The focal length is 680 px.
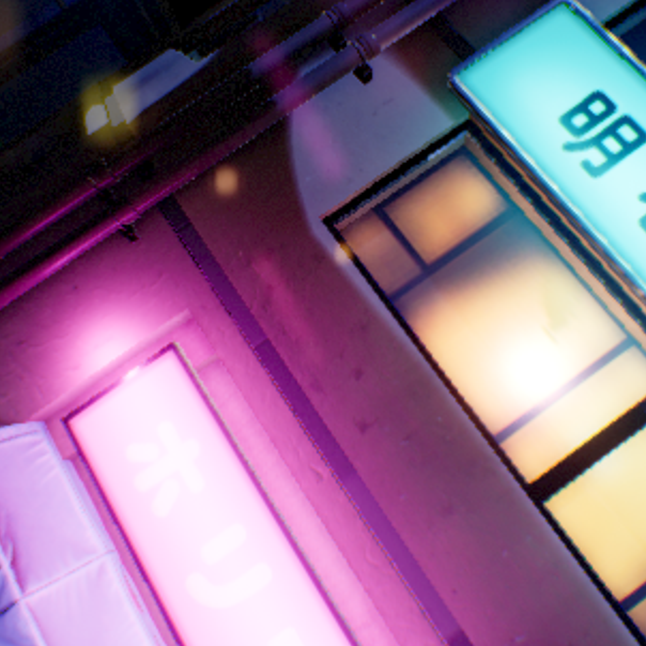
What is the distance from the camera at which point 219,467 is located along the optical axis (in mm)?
5669

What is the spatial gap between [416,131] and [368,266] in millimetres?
1311

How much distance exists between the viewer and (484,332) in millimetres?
6199

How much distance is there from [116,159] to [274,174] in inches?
54.6

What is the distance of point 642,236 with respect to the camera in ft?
18.0

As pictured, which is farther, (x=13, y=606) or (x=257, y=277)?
(x=257, y=277)

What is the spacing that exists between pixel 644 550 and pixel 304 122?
14.6 ft

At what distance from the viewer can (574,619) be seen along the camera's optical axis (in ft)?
17.0

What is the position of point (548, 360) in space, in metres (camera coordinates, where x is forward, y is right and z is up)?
(6.11, 1.93, -0.27)

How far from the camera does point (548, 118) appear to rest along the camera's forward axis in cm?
572

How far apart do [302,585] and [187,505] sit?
1.06 metres

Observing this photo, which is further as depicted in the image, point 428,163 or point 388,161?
point 428,163

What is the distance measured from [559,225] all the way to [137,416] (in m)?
3.86

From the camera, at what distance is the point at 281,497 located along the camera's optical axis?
6.04m

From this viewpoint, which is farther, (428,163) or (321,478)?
(428,163)

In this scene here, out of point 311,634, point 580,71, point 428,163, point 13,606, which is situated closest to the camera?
point 13,606

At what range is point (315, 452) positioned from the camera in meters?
5.54

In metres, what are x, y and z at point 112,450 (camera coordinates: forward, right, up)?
(5.77, -1.75, -1.00)

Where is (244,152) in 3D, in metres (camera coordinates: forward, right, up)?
(6.02, -0.72, 1.56)

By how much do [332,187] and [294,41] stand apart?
134cm

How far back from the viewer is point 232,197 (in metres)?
5.96

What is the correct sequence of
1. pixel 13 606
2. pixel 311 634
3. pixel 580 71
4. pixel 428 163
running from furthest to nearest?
pixel 428 163
pixel 580 71
pixel 311 634
pixel 13 606

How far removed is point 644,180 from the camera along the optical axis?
18.2 ft
